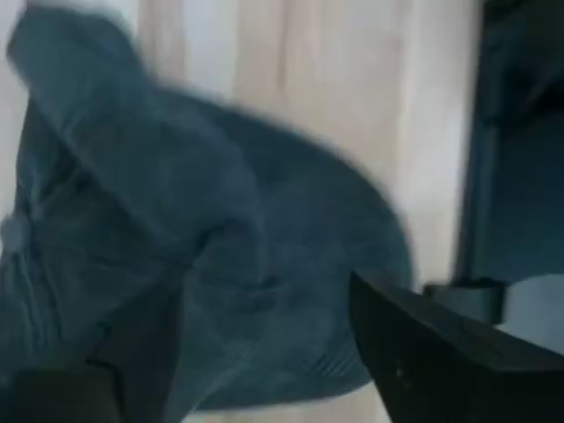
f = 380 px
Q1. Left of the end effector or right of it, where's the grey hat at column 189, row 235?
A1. left

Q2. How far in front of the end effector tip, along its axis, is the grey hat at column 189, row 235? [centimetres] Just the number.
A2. 3.0

